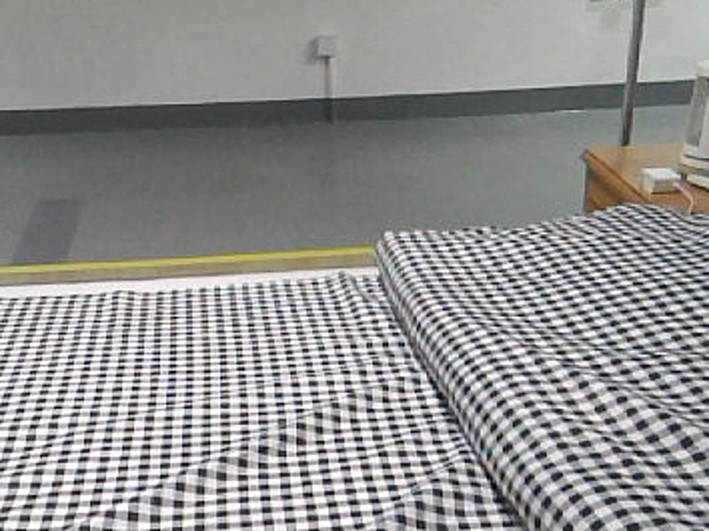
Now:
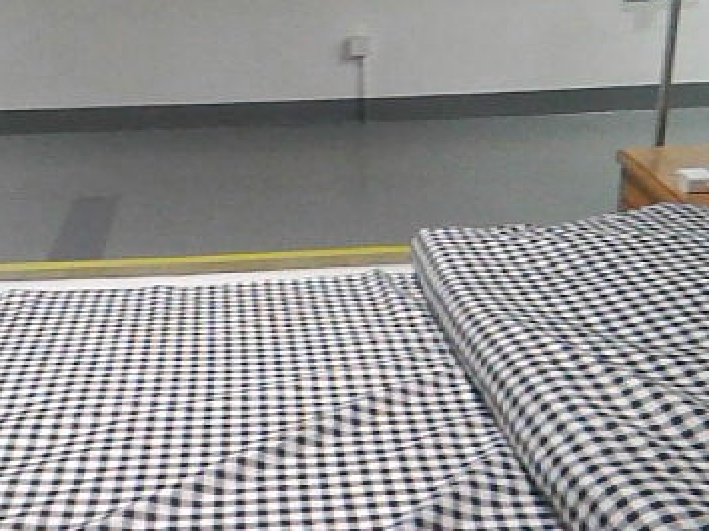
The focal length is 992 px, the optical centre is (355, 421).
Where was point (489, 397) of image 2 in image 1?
[454, 403]
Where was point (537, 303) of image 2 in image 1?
[502, 306]
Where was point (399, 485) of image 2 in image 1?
[363, 495]
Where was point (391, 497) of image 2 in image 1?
[354, 508]
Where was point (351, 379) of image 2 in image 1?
[315, 385]
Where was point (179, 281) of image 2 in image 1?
[142, 286]
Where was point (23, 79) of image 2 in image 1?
out of view
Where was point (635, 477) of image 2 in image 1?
[600, 484]
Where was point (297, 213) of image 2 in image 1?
[264, 214]
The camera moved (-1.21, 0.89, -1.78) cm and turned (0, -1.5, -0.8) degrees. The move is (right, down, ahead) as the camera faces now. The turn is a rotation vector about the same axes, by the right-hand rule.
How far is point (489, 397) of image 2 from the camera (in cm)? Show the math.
In image 1: (454, 403)
Lens distortion: small
Corrected for the turn = (454, 403) rotated by (0, 1.5, 0.8) degrees = (481, 405)
Shift in x = 481 - 489 = -8 px, too small to triangulate
Depth ~ 108.3 cm
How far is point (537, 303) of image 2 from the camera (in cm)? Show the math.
In image 1: (502, 306)
Lens distortion: small
Corrected for the turn = (502, 306) rotated by (0, 1.5, 0.8) degrees = (530, 308)
Shift in x = 530 - 537 = -7 px, too small to triangulate
Depth ~ 119.4 cm
